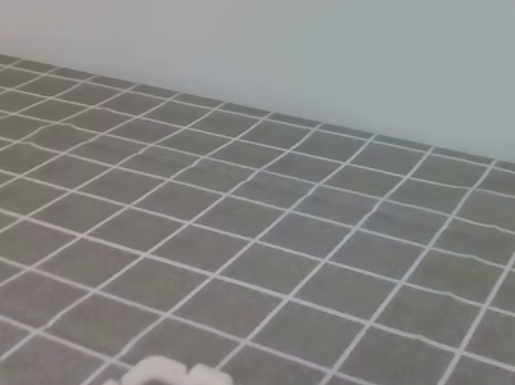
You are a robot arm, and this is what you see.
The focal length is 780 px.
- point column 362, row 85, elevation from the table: 41 mm
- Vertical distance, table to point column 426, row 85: 50 mm
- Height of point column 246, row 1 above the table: 94 mm
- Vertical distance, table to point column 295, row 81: 32 mm
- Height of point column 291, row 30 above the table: 76 mm
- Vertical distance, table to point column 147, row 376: 0 mm
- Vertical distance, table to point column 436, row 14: 106 mm
